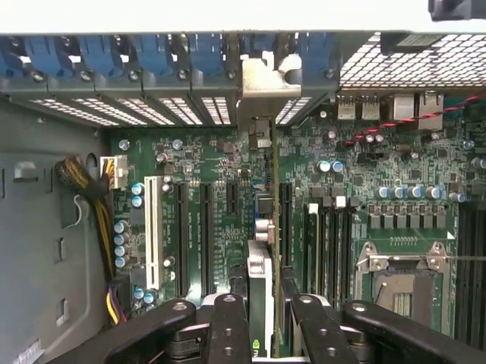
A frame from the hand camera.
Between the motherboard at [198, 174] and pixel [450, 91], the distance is 18.7 cm.
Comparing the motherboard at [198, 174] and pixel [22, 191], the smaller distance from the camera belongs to pixel [22, 191].
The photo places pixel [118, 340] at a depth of 8.1 cm.
